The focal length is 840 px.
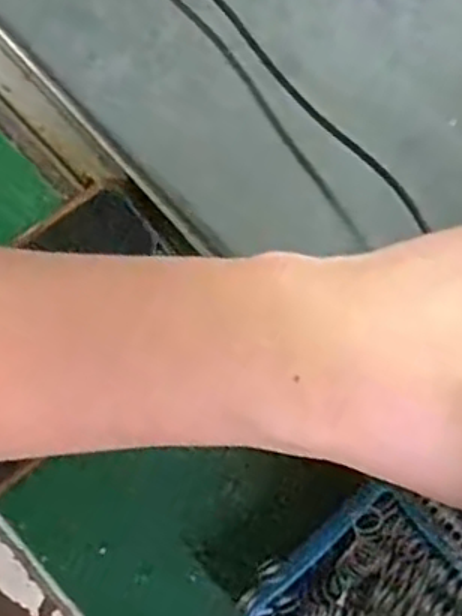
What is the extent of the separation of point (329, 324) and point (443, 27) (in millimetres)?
167

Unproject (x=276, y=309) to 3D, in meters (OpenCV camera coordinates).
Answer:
(0.012, 0.000, 0.212)

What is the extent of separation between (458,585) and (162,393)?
5.78 inches

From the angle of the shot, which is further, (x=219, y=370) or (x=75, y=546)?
(x=75, y=546)

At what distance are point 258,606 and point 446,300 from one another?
0.469 ft

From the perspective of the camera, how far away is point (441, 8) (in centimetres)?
32.0

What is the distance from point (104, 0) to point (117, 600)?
0.760 feet

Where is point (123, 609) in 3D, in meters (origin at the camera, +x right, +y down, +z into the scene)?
(-0.041, 0.115, 0.321)

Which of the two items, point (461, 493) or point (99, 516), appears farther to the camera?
point (99, 516)

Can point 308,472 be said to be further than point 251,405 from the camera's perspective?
Yes

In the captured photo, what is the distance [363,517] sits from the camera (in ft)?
0.971

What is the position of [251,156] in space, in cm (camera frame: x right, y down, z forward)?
(0.8, -5.7, 31.4)

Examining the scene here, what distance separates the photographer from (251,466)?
13.00 inches

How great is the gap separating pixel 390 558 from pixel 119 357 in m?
0.142

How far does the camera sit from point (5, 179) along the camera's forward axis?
0.348 meters

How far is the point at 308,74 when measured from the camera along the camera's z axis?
0.311 metres

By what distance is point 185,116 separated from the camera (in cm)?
31.8

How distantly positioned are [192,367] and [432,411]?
59 mm

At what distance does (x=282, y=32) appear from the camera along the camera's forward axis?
1.034ft

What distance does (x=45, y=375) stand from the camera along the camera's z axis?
206 mm

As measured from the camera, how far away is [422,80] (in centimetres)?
31.5
